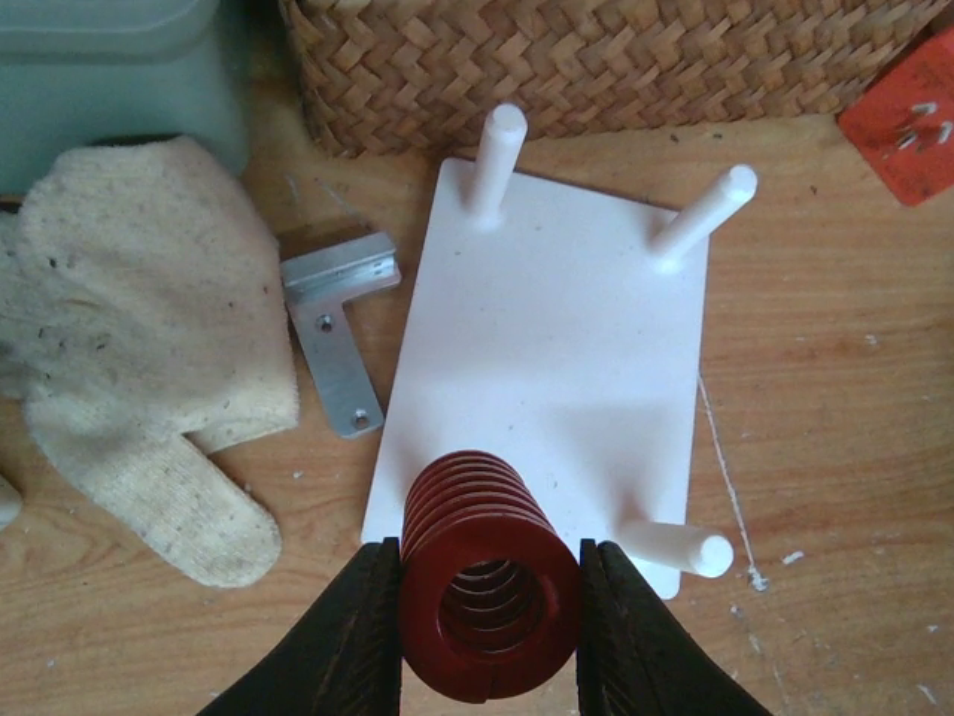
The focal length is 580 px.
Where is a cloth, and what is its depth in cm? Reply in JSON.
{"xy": [146, 349], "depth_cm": 19.0}
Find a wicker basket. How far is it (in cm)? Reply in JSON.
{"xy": [398, 73], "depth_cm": 20.2}
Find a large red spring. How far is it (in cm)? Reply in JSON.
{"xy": [492, 578], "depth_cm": 10.6}
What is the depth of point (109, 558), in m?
0.205
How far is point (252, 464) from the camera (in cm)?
21.9
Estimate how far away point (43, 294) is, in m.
0.197
